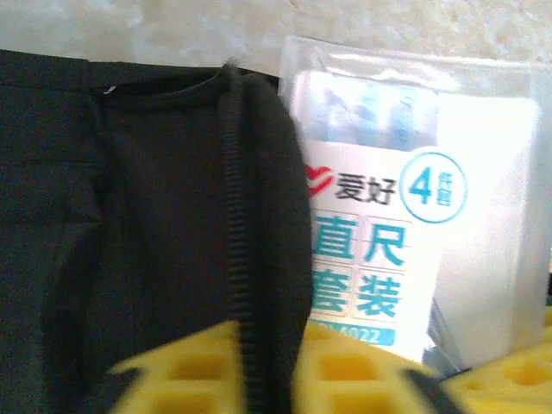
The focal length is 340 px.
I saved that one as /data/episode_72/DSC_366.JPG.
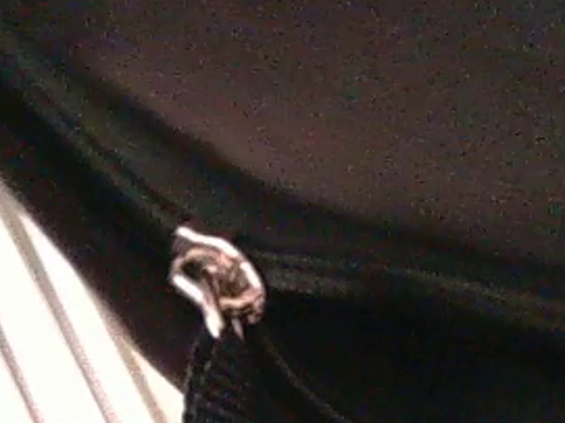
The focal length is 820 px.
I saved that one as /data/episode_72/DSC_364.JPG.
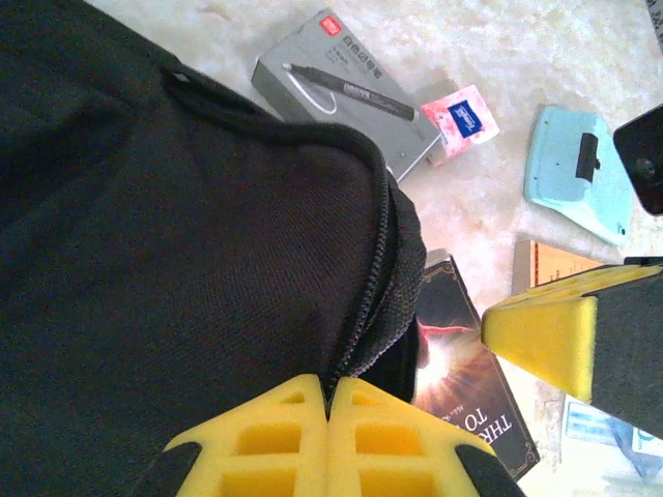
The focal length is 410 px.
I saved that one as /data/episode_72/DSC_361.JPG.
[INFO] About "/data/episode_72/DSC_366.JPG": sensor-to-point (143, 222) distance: 0.256 meters
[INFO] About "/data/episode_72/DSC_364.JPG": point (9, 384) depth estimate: 0.272 meters
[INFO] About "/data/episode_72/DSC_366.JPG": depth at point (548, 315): 0.118 meters
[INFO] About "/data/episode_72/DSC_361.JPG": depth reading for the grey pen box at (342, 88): 0.332 meters
